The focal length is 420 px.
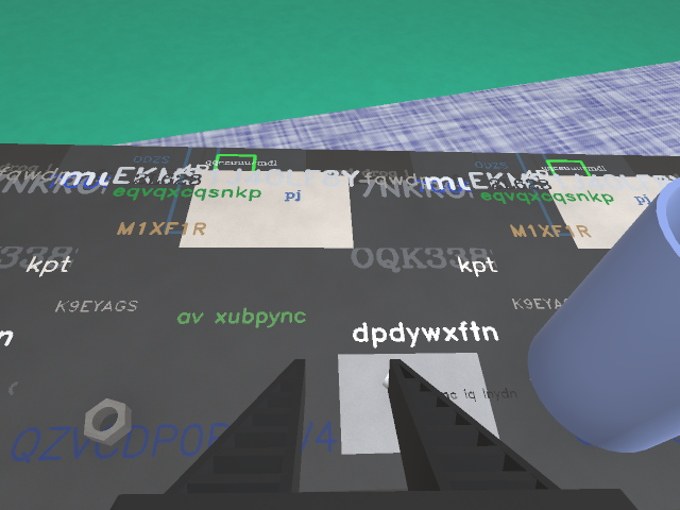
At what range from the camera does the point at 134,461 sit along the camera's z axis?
17.9 centimetres

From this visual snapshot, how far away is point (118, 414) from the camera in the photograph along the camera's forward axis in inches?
7.18

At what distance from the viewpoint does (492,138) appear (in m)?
0.340

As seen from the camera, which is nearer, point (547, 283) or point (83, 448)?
point (83, 448)

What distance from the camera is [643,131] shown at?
35.8cm

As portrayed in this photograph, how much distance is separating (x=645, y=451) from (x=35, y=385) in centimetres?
28.4

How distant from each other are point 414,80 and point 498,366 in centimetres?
190.2

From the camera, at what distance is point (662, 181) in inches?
12.45

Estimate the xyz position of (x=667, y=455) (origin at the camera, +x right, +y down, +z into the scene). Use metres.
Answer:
(0.150, 0.091, 0.192)

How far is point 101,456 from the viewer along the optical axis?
179 millimetres

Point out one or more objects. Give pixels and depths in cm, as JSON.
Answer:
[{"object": "nut", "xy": [100, 414], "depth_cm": 18.5}]

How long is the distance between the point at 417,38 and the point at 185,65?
1.153 meters

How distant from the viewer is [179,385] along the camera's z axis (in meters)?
0.200

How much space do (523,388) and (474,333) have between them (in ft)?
0.116

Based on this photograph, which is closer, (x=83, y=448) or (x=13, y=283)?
(x=83, y=448)

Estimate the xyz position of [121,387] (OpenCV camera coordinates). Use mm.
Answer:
(-103, 62, 198)

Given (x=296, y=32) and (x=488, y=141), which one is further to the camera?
(x=296, y=32)

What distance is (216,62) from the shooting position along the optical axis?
6.257 ft
